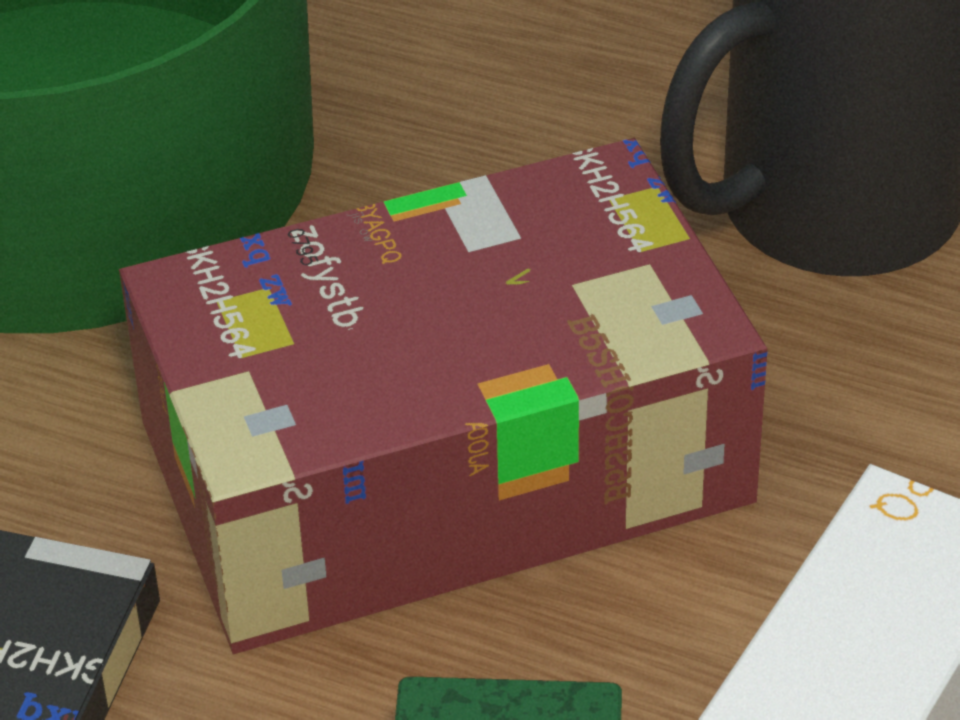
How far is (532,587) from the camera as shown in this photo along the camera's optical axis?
781mm

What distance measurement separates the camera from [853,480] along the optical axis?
2.649ft

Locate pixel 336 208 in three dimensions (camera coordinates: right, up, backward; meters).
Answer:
(-0.046, 0.049, -0.897)

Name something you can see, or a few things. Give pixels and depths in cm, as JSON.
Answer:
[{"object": "box", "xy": [443, 390], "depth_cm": 74.8}]

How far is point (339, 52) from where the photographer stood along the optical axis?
3.130ft

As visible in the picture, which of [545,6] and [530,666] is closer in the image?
[530,666]

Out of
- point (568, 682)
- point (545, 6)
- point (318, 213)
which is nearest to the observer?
point (568, 682)

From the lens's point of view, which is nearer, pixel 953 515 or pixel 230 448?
pixel 953 515

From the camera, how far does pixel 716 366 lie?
0.755m

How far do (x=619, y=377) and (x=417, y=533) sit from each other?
70 mm

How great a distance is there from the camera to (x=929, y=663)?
525 millimetres

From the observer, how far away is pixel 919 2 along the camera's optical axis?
0.796m

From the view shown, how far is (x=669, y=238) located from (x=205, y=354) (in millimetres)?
136

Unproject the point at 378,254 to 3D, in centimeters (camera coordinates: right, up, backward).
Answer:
(-2.9, 3.0, -78.7)

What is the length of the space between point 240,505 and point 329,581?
0.148 ft

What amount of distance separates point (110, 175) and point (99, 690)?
0.161 metres

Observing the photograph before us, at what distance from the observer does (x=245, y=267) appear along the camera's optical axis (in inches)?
30.87

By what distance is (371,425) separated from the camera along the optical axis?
2.424 ft
